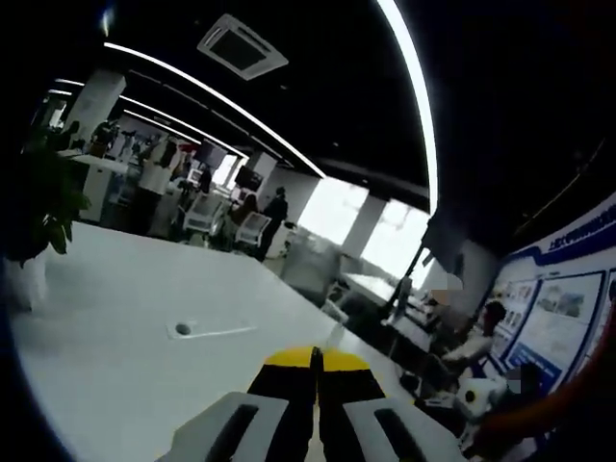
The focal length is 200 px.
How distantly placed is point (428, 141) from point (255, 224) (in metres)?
2.638

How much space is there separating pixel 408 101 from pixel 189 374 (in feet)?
9.440

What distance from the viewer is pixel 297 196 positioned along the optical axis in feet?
19.398

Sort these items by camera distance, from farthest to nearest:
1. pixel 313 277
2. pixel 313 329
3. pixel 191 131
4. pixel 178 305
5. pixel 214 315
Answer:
1. pixel 191 131
2. pixel 313 277
3. pixel 313 329
4. pixel 214 315
5. pixel 178 305

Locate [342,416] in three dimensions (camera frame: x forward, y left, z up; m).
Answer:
(0.050, -0.008, -0.053)

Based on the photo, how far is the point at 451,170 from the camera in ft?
8.247

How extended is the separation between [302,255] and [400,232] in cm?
362.9

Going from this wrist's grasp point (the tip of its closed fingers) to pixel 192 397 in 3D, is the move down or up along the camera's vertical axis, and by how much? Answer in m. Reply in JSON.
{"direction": "down", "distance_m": 0.217}

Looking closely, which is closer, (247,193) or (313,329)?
(313,329)

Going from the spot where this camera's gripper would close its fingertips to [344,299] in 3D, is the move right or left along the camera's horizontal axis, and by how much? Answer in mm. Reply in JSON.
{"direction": "right", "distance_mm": 300}

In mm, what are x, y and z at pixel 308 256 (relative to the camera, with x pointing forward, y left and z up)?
(1650, 83, -39)

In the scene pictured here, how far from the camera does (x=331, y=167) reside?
17.035 feet

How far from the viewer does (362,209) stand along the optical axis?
511.3 cm

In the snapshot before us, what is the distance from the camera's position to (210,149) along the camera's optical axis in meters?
2.534

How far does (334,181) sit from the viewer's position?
5611mm

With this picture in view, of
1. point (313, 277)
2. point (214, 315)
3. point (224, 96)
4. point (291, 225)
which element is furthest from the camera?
point (291, 225)

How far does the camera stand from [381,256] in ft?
15.333

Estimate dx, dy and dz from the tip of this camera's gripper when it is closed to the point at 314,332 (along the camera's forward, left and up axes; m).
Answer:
(0.617, 0.015, -0.260)

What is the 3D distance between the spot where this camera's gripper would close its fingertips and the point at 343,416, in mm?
76

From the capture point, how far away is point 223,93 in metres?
2.541

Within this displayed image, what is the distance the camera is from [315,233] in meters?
5.584

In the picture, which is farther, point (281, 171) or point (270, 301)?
point (281, 171)

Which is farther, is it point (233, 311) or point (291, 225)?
point (291, 225)

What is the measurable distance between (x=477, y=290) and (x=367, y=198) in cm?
353.3

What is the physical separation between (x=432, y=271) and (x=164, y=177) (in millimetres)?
4920

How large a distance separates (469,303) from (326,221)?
4100 mm

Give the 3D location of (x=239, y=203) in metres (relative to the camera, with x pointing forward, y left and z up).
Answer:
(3.372, 1.417, 0.857)
